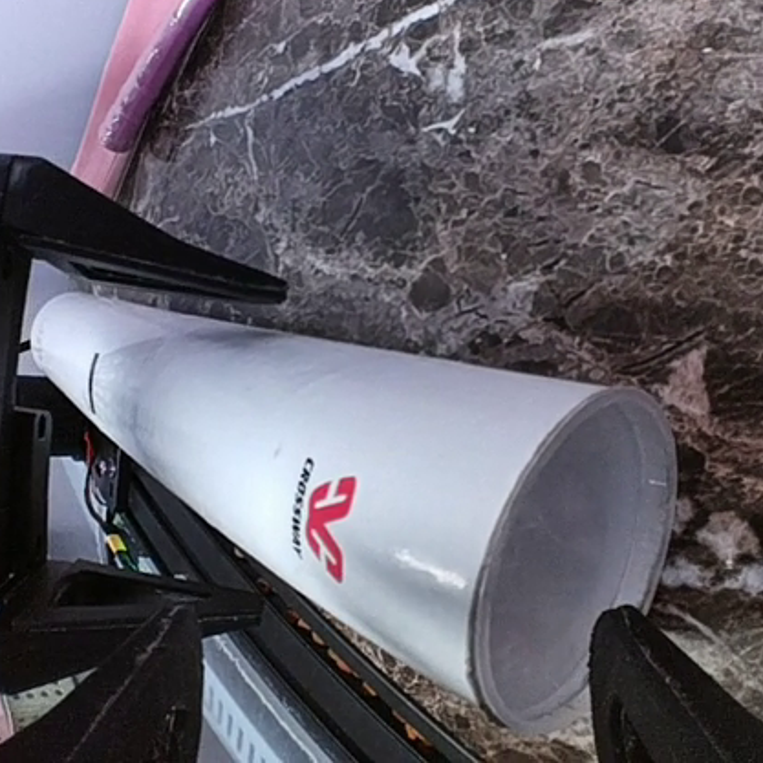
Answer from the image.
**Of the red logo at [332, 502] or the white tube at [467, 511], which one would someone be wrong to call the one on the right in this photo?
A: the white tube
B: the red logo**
B

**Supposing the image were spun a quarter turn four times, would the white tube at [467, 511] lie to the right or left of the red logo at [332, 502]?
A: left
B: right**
B

